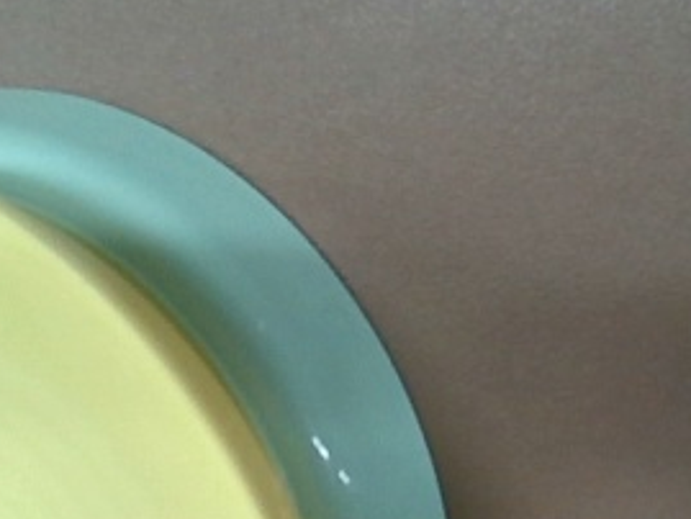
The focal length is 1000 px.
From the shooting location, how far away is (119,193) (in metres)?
0.184

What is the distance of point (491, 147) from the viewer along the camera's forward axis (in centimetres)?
15.9

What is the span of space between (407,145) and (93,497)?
0.086 m

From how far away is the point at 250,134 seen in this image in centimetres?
17.7

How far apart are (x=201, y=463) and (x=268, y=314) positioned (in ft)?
0.092

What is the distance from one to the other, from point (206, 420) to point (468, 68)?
70 millimetres

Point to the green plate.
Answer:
(345, 396)

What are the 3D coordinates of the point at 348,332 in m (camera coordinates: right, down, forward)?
(0.001, 0.013, 0.171)

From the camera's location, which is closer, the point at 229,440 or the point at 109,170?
the point at 229,440

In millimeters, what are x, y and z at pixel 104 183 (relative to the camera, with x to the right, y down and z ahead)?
(-43, -13, 185)

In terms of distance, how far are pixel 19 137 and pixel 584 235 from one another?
10.7 cm

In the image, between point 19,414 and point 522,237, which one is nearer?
point 522,237

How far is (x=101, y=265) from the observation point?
17.8 cm

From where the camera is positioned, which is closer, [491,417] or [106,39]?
[491,417]

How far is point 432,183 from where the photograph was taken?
0.164 meters

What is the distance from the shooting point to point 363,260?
17.1 centimetres

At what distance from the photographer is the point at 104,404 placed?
0.581 ft

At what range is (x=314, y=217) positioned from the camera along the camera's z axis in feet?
0.570
